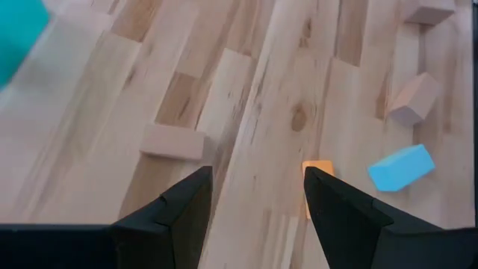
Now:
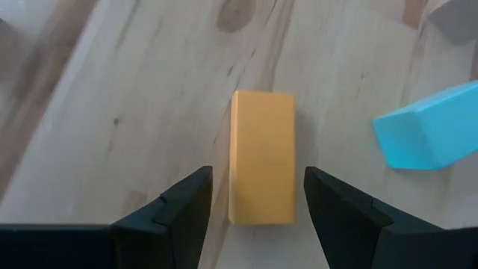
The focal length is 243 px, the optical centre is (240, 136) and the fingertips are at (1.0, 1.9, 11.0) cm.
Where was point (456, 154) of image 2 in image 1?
[408, 181]
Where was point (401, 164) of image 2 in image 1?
[383, 188]
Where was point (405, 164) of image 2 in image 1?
[385, 188]
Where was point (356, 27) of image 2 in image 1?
[353, 122]
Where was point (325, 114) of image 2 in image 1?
[345, 168]
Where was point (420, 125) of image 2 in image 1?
[389, 170]
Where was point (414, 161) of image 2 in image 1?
[389, 187]
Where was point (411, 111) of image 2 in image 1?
[386, 161]
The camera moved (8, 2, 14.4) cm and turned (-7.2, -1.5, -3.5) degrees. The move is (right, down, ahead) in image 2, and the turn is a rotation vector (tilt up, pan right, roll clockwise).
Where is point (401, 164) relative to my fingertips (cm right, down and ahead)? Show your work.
Match in image 1: (383, 188)
Lens distortion: small, but the point shifts too little to triangulate reliably
Depth ≈ 12.7 cm
Right of the camera = (x - centre x) · depth / focal length = (401 - 240) · 12.7 / 243 = 8.4 cm
Down from the camera = (y - centre y) · depth / focal length = (164 - 136) · 12.7 / 243 = 1.5 cm
Offset = (right, down, depth) - fingertips = (8.4, 1.5, 12.7) - (1.0, 1.9, 11.0) = (7.4, -0.4, 1.7) cm
Between the fingers? no
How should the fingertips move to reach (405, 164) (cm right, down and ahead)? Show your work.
Match in image 1: (385, 188)
Lens distortion: small, but the point shifts too little to triangulate reliably
Depth ≈ 12.4 cm
Right of the camera = (x - centre x) · depth / focal length = (405 - 240) · 12.4 / 243 = 8.4 cm
Down from the camera = (y - centre y) · depth / focal length = (164 - 136) · 12.4 / 243 = 1.4 cm
Offset = (right, down, depth) - fingertips = (8.4, 1.4, 12.4) - (1.0, 1.9, 11.0) = (7.4, -0.5, 1.4) cm
Between the fingers? no
